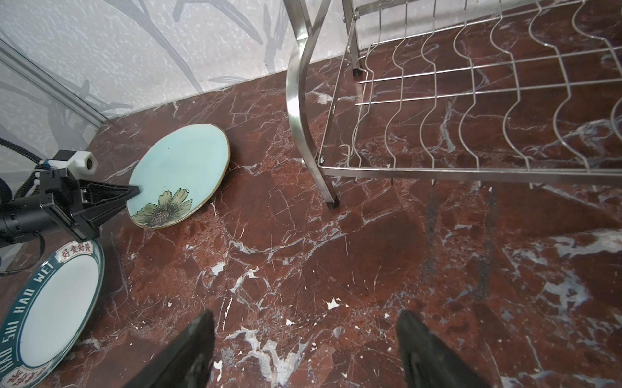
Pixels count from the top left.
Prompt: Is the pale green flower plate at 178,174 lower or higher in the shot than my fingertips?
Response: The pale green flower plate at 178,174 is higher in the shot.

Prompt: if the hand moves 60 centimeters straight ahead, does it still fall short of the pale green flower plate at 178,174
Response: No

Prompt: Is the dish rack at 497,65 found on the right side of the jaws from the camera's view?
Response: Yes

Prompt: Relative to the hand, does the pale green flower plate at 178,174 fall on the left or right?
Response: Left, no doubt.

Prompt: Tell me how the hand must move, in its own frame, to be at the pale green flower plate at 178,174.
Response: Move 219 millimeters to the left, 57 millimeters down and 308 millimeters forward.

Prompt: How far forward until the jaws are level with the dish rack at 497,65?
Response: The dish rack at 497,65 is 262 millimeters ahead.

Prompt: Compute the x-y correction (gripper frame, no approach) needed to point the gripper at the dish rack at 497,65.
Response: In the gripper's frame, pointing the fingers straight at the dish rack at 497,65 calls for a shift of 258 millimeters to the right and 102 millimeters up.

